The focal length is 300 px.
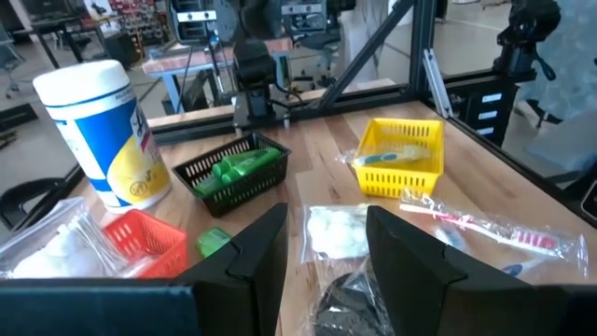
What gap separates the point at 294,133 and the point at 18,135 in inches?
163.58

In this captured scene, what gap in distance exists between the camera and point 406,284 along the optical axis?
0.07 metres

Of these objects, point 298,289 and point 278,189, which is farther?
point 278,189

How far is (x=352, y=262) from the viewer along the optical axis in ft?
1.09

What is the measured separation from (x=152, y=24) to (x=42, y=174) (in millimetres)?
2996

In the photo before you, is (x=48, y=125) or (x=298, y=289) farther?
(x=48, y=125)

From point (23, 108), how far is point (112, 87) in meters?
4.43

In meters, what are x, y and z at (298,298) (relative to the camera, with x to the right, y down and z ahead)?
(-0.002, 0.130, 0.307)

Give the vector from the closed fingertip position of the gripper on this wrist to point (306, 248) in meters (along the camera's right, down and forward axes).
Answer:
(-0.003, 0.074, 0.250)

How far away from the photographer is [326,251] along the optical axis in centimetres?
34.4

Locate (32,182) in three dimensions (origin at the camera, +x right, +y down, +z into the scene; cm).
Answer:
(-44.9, 2.0, 50.0)

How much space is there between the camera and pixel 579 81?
74.20 inches

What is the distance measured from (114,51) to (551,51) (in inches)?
199.69

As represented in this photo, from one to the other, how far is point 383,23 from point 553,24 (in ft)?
1.16

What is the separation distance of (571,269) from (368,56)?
18.89 inches

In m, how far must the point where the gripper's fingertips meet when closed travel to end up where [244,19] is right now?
0.30

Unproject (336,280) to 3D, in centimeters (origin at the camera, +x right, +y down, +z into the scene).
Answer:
(3.7, 11.4, 31.2)

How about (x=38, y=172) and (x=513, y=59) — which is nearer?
(x=513, y=59)

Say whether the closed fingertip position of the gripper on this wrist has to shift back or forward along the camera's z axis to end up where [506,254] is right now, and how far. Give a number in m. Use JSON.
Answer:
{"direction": "forward", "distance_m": 0.197}

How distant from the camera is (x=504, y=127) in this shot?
0.74 meters

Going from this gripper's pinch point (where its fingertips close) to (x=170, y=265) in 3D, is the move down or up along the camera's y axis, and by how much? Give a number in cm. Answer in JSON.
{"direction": "down", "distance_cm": 8.1}

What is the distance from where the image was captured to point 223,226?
416 millimetres

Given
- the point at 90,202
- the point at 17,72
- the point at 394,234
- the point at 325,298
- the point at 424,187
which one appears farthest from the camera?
the point at 17,72

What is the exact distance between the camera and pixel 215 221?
0.43 metres

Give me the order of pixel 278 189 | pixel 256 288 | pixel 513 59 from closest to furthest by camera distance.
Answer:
pixel 256 288 → pixel 278 189 → pixel 513 59

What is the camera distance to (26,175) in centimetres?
248.3

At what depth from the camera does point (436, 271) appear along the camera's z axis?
0.06 m
